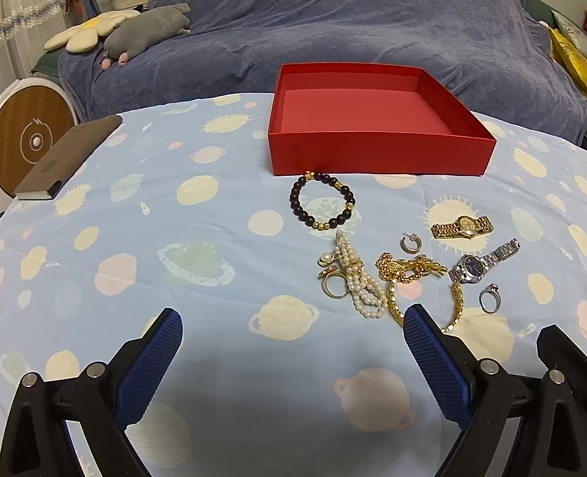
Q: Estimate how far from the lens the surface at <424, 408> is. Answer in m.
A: 0.132 m
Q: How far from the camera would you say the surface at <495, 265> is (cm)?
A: 19.1 cm
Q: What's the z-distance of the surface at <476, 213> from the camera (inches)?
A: 9.0 in
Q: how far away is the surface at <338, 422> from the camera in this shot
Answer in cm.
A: 13.4 cm
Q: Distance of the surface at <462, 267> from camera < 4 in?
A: No
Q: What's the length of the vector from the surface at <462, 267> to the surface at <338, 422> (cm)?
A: 14.6 cm
